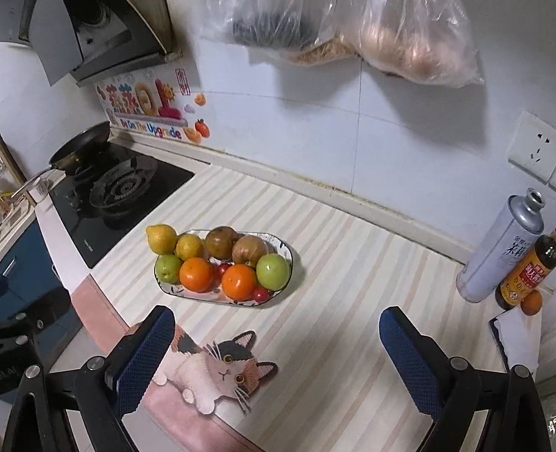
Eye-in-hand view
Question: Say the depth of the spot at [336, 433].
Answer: approx. 28.1 cm

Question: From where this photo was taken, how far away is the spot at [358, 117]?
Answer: approx. 40.9 cm

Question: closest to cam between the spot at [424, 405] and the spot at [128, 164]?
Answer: the spot at [424, 405]

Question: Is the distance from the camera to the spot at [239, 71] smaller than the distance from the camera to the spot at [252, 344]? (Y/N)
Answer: N

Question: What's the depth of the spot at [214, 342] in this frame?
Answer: approx. 39.9 cm

